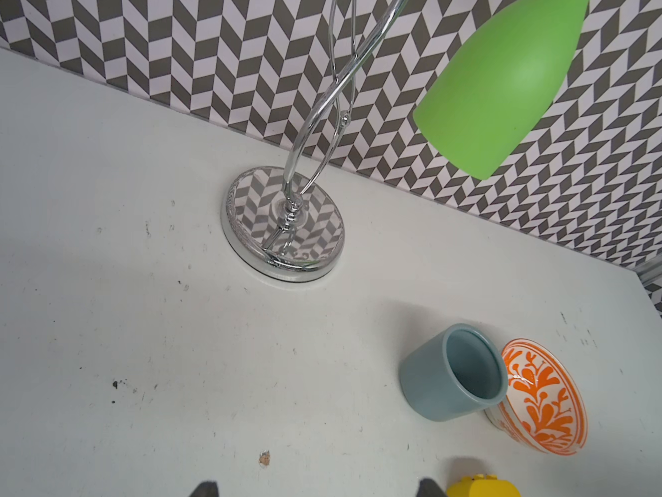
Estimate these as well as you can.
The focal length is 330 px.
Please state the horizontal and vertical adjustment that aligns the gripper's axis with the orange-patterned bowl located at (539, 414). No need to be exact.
Shift 11 inches to the right and 8 inches down.
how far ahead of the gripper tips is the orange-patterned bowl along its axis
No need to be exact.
About 9 inches along the axis.
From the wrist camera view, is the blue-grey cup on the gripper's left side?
No.
